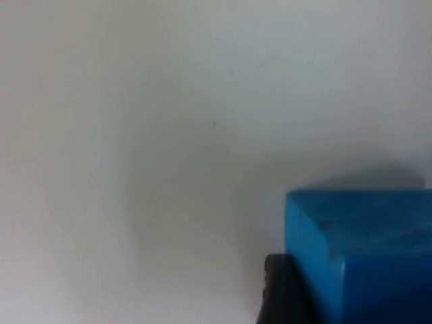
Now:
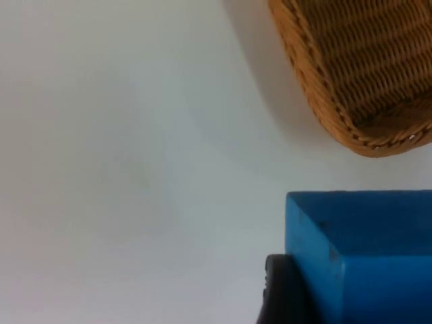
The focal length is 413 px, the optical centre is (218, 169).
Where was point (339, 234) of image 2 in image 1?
on the gripper
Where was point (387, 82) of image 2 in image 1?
out of view
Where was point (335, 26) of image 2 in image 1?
out of view
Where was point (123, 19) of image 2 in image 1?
out of view
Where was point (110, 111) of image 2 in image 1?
out of view
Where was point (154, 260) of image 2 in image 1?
[231, 276]
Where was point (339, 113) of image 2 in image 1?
out of view
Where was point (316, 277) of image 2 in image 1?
on the gripper
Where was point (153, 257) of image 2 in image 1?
[230, 270]
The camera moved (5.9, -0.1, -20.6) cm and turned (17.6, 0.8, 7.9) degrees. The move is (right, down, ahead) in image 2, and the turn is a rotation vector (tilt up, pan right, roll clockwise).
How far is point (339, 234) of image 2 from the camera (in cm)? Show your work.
Same point in image 1: it moves with the camera, so can't triangulate
Depth by eye ≈ 8.9 cm
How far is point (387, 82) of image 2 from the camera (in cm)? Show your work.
Same point in image 1: out of view, so can't triangulate
Depth by eye ≈ 36.8 cm
